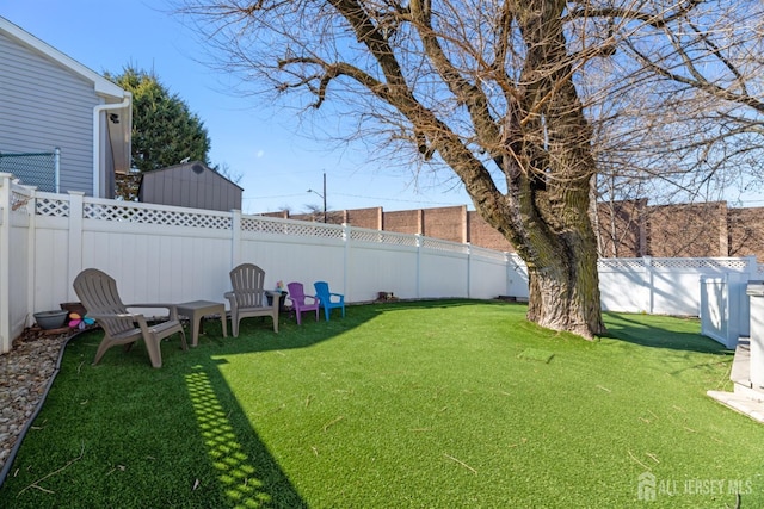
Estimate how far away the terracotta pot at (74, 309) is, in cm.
459.4
